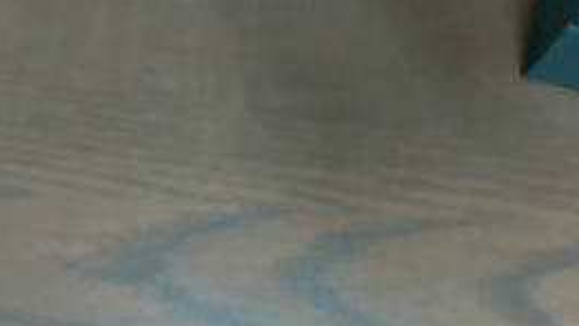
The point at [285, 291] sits 38.9 cm from the camera.
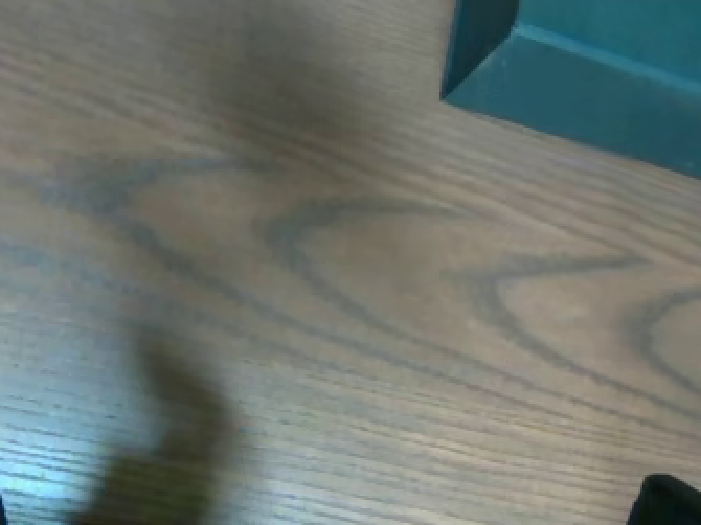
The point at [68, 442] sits 29.6 cm from the camera.
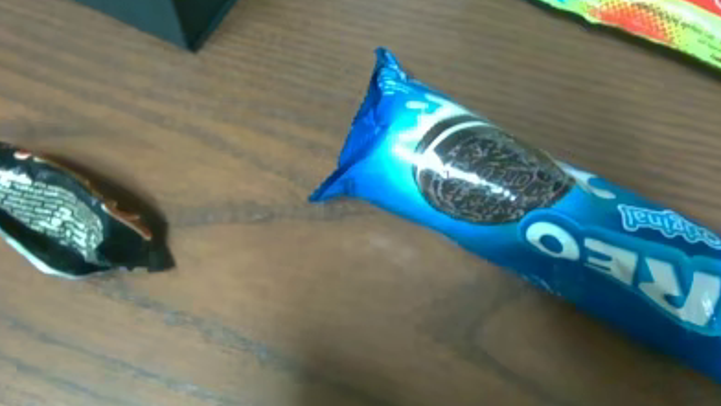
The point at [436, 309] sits 20.6 cm from the camera.
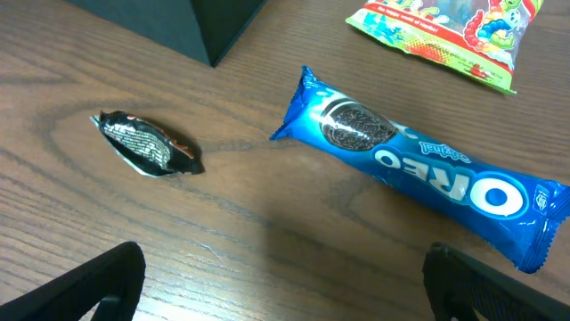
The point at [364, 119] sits 17.6 cm from the camera.
